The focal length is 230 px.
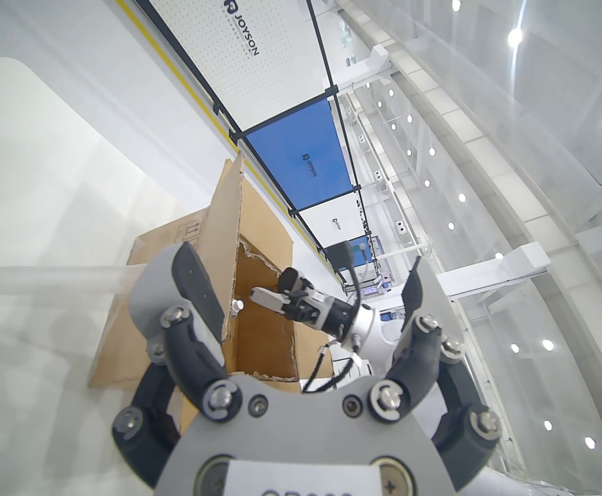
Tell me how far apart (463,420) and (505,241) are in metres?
6.771

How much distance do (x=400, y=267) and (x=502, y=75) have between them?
188.12 inches

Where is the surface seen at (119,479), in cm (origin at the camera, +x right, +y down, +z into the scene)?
(-23.7, 29.4, 25.1)

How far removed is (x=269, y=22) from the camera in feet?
5.157

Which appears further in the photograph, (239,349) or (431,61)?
(431,61)

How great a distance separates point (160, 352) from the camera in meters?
0.082

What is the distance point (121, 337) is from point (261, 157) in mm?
2539

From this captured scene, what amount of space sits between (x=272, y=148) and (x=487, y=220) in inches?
224.14

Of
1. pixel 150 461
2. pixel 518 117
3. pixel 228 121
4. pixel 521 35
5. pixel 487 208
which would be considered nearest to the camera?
pixel 150 461

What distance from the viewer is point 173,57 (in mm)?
1683

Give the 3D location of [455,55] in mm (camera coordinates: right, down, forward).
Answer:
(3410, -4409, 4727)

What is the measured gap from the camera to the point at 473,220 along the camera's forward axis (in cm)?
569.6

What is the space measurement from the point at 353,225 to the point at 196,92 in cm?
274.9

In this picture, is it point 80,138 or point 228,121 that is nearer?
point 80,138

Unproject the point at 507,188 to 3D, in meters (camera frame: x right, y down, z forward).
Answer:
(4.509, -1.339, 4.800)

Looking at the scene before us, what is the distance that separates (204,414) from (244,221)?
0.396 metres

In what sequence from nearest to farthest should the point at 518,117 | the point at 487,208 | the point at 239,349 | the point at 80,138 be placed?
the point at 80,138 < the point at 239,349 < the point at 518,117 < the point at 487,208

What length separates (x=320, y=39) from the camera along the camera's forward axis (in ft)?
5.617

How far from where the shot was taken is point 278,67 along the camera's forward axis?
1827mm

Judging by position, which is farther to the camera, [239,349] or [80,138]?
[239,349]

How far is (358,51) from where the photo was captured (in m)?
6.792

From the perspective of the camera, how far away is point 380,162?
7036 millimetres

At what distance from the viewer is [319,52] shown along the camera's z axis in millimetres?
1769
